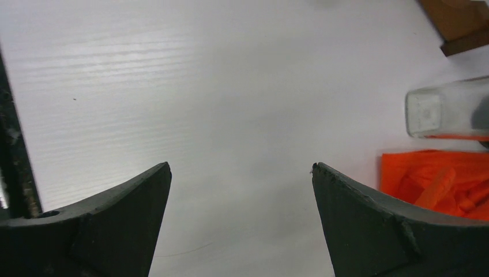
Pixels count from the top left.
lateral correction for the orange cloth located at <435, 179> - Right
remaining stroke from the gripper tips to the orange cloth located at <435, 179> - 2.1 cm
